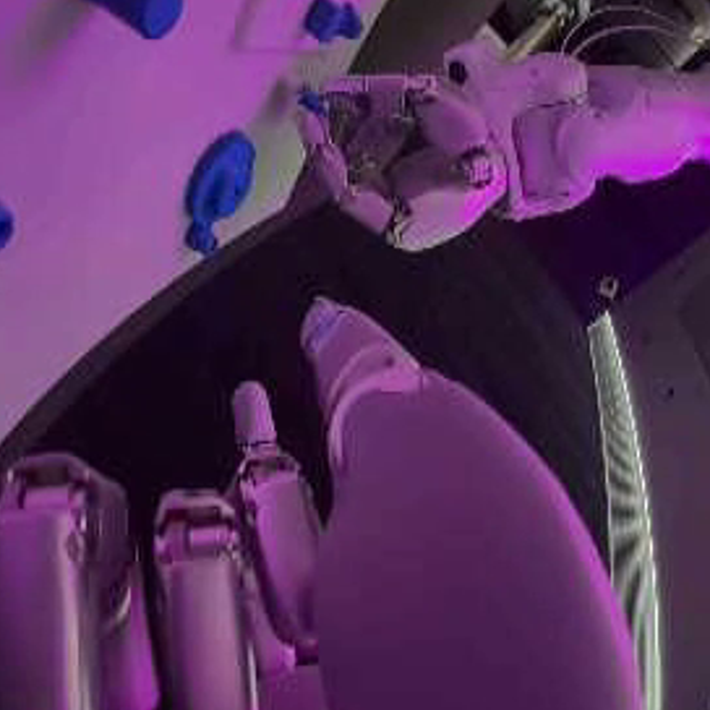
distance camera pixel (147,197)
Answer in centimeters. A rough figure will do. Digits only.
19
Can you tell how far pixel (108,186) is from the camera, in centimeters? A rough figure will do. Digits only.
16
At what distance from the camera does pixel (210,97) appear, in centimeters? A rough figure will do. Digits only.
19
How far does pixel (280,131) lie from the point of view of this shot, in centimeters? A rough figure will do. Digits only.
28
What distance separates pixel (108,186) from pixel (283,77), in centimeters? A rough figure will do. Digits only.
14
what depth is pixel (87,249) at
Answer in centimeters. A rough figure will do. Digits only.
16
